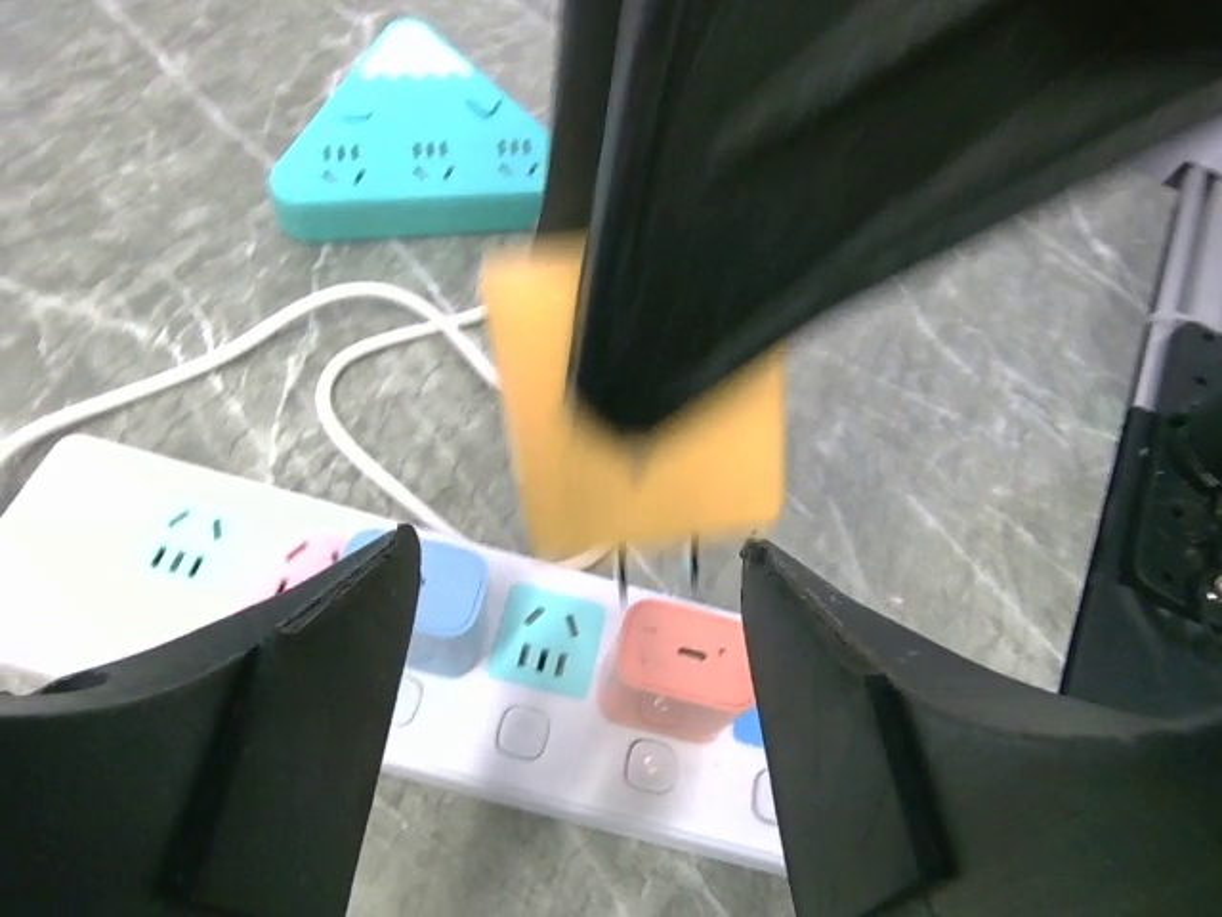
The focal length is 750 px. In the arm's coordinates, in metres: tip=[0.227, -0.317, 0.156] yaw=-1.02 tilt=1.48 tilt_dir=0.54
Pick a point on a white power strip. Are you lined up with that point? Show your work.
White power strip: at (128, 545)
Going straight down, the gripper lands at: (578, 552)
Offset right in the picture ≈ -0.140 m
Offset up in the picture ≈ 0.044 m
Picture right, in the arm's axes = (cos(yaw), sin(yaw)) = (cos(-1.02), sin(-1.02)) = (0.523, -0.852)
Picture up, in the arm's axes = (-sin(yaw), cos(yaw)) = (0.852, 0.523)
Move = offset right × picture right + offset up × picture up = -0.140 × (0.523, -0.852) + 0.044 × (0.852, 0.523) = (-0.036, 0.142) m
Goal = tip + move = (0.227, -0.317) + (-0.036, 0.142) = (0.191, -0.175) m
Distance to move = √((-0.036)² + 0.142²) = 0.146 m
Lined up (within 0.02 m)? 0.146 ≥ 0.02, so no
